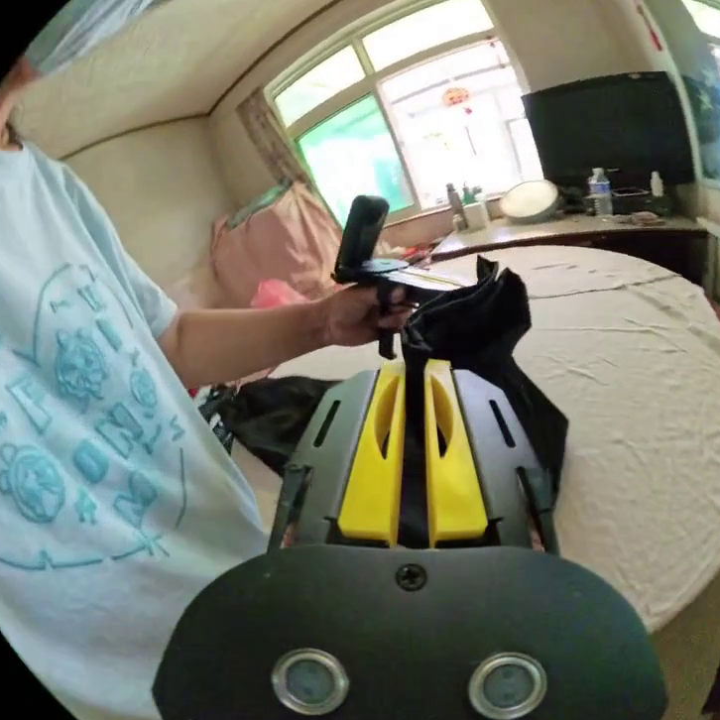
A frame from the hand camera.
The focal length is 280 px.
In this picture, how far from the camera is pixel column 639, row 376, in inches?
Answer:
11.8 inches
Pixel column 543, row 193 further away than pixel column 199, row 270? (Y/N)
Answer:
N
Of the two, pixel column 271, row 417 and pixel column 203, row 158, which is closest to the camera?
Answer:
Pixel column 271, row 417
How much is the distance from pixel column 639, row 376 to pixel column 454, row 270, in inches?
Answer:
33.2 inches
Estimate the distance from the camera to pixel column 293, row 379. Answer in inches.
Answer:
27.6 inches
